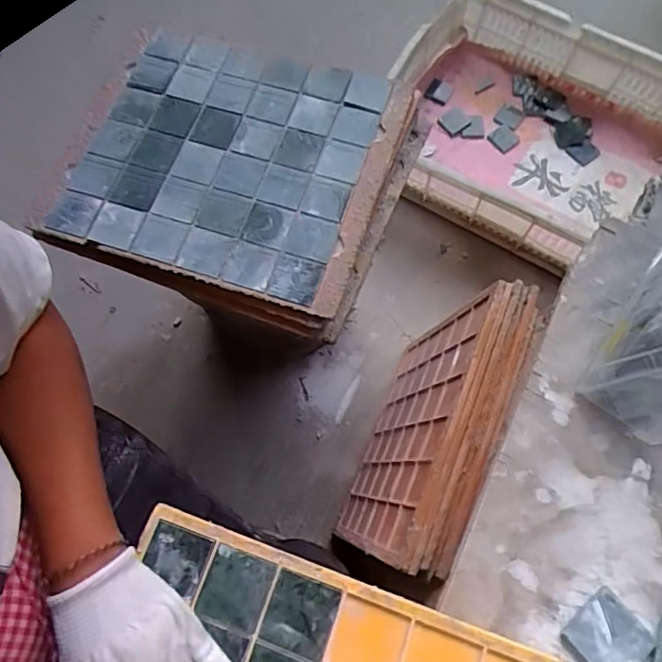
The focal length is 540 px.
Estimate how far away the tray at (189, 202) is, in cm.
57.1
